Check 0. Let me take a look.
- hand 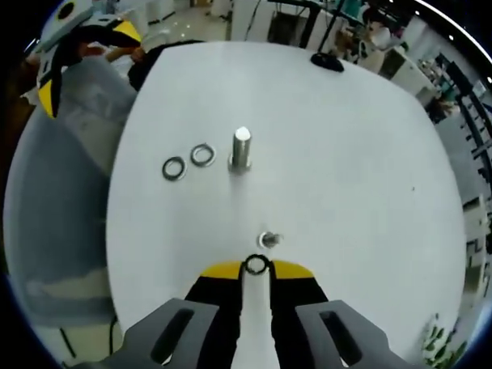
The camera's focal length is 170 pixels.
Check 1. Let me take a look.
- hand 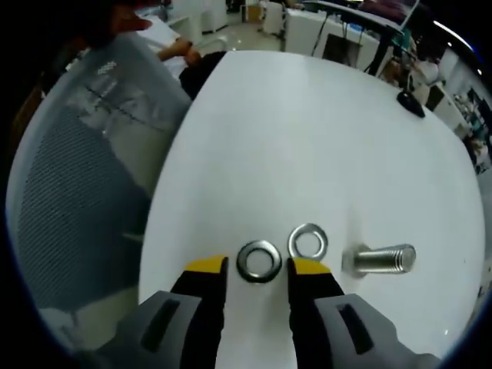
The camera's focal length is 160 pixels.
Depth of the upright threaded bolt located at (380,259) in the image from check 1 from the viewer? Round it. Depth: 7 centimetres.
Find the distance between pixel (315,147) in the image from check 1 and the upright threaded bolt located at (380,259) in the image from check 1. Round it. Around 13 centimetres.
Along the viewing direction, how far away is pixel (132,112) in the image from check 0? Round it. I'd estimate 25 centimetres.
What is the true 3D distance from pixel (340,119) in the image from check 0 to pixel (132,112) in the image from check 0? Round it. That's roughly 40 centimetres.
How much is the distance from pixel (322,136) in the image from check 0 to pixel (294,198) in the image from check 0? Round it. Best guess: 13 centimetres.
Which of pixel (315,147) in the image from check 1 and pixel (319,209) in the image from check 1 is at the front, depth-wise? That would be pixel (319,209) in the image from check 1.
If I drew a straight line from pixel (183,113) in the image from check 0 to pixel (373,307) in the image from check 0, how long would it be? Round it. It comes to 45 centimetres.
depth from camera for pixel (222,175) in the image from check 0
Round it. 22 centimetres.
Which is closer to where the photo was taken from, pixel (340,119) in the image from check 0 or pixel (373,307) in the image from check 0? I'd say pixel (373,307) in the image from check 0.
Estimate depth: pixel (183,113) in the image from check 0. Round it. Around 25 centimetres.
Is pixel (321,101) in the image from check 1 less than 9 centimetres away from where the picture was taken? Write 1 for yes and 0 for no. 0
